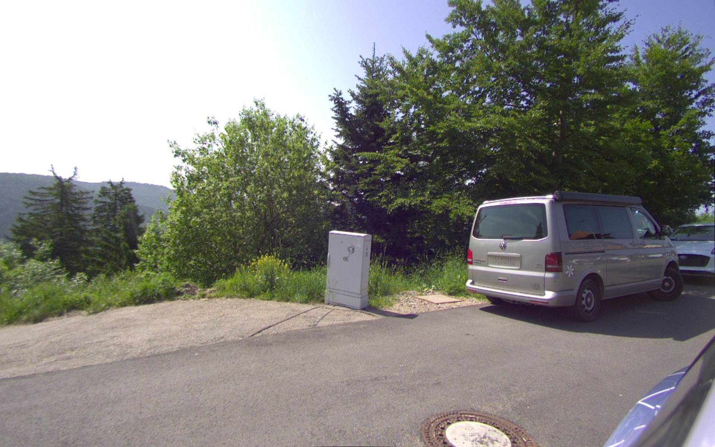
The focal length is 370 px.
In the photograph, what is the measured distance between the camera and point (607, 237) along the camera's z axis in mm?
6039

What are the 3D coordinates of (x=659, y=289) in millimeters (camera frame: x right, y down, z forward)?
(6066, 1347, 7301)

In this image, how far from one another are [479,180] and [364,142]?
5.24 metres

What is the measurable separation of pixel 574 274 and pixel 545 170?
5.26 meters

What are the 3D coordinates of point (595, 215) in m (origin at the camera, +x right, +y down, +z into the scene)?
(4.00, -0.06, 6.09)

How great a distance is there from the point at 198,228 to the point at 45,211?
51.0 m

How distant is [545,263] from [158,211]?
1120 centimetres

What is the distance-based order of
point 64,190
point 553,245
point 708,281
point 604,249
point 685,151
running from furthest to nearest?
1. point 64,190
2. point 685,151
3. point 708,281
4. point 604,249
5. point 553,245

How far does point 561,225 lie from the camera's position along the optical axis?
5569mm

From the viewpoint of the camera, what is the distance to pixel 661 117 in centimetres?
1567

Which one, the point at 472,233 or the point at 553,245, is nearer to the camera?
the point at 553,245

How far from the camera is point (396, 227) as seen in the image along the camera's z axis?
45.4 ft

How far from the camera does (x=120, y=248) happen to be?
29.7 m

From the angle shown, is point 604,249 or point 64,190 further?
point 64,190

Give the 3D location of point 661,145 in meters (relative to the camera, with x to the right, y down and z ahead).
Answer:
(12.03, -2.78, 14.42)

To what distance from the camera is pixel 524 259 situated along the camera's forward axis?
19.0 ft

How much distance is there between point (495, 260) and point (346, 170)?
8.40 meters

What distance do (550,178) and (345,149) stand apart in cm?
746

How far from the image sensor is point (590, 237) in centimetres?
587

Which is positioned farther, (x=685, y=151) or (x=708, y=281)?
(x=685, y=151)

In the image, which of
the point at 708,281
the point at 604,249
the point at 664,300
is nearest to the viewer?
the point at 604,249

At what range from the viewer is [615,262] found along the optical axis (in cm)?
610

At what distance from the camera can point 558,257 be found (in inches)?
217
